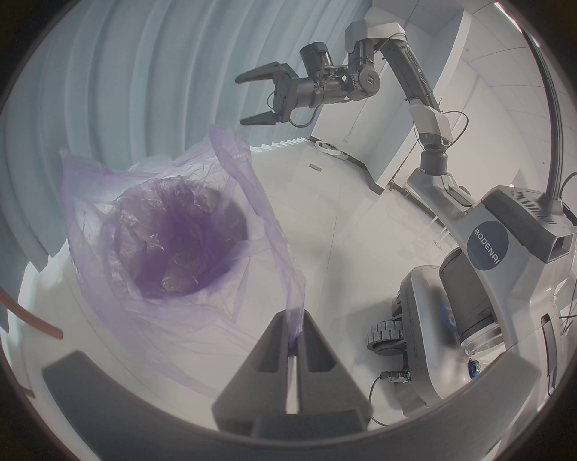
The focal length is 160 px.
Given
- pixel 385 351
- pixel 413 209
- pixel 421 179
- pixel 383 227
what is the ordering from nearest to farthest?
1. pixel 385 351
2. pixel 421 179
3. pixel 383 227
4. pixel 413 209

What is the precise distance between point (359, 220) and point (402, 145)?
106.5cm

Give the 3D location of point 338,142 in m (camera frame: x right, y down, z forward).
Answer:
(0.805, -1.424, 2.247)

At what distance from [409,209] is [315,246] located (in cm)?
187.9

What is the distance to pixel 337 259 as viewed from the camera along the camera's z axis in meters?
0.591

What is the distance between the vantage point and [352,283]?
52.1 cm

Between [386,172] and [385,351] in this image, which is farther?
[386,172]

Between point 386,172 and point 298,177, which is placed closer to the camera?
point 298,177

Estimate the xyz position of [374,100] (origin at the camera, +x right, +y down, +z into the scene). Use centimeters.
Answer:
(122.1, -185.6, 162.4)

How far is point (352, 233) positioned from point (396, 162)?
1.171 m

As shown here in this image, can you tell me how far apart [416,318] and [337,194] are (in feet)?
3.064

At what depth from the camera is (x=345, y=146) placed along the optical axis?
7.382 feet

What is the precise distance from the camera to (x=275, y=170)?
38.84 inches

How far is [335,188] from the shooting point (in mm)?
1142

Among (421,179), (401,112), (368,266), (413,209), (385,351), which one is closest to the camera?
(385,351)

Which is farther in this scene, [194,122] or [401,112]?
[401,112]

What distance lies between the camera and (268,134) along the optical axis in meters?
1.153

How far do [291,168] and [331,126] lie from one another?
65.83 inches

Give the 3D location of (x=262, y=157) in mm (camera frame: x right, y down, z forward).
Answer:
(-193, -539, 1081)

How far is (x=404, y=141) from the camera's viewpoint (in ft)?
3.813

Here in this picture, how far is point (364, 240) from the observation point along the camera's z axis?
2.492 feet

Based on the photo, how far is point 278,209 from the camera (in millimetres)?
690

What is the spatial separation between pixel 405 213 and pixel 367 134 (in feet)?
4.547
